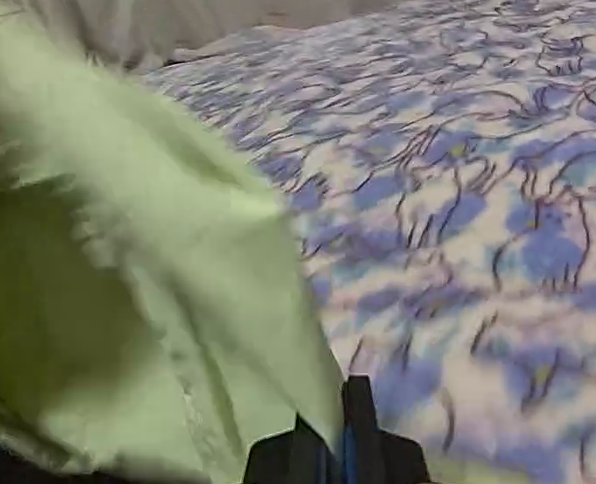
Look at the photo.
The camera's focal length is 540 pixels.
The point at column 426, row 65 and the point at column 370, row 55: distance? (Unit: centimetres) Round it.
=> 13 centimetres
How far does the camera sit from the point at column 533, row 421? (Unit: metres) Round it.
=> 0.25 metres
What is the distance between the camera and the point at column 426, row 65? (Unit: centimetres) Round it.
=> 64 centimetres
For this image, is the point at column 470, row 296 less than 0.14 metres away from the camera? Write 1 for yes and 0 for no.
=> 0
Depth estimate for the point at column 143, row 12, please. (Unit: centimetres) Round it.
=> 122 centimetres
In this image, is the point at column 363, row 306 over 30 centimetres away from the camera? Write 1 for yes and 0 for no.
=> 1
